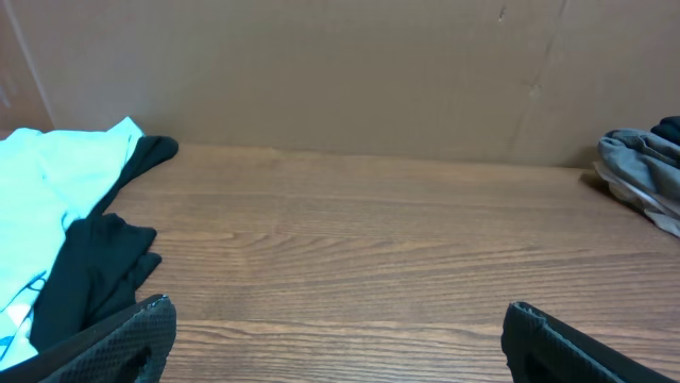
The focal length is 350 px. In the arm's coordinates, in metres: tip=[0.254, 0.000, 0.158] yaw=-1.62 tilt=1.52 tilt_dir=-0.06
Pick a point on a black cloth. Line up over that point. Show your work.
Black cloth: at (104, 264)
Spot straight below the gripper: below the picture
Gap right in the picture: about -0.192 m
Gap up in the picture: about 0.164 m
Picture right, in the arm's axes = (cos(yaw), sin(yaw)) = (cos(-1.62), sin(-1.62)) = (-0.049, -0.999)
Picture up, in the arm's axes = (-sin(yaw), cos(yaw)) = (0.999, -0.049)
Move = gap right * picture right + gap up * picture up = -0.192 * (-0.049, -0.999) + 0.164 * (0.999, -0.049) = (0.173, 0.184) m
New position = tip + move = (0.254, 0.000) + (0.173, 0.184) = (0.427, 0.184) m
Distance to move = sqrt(0.173^2 + 0.184^2) = 0.253 m
Lined up already (within 0.02 m)? 0.253 >= 0.02, so no
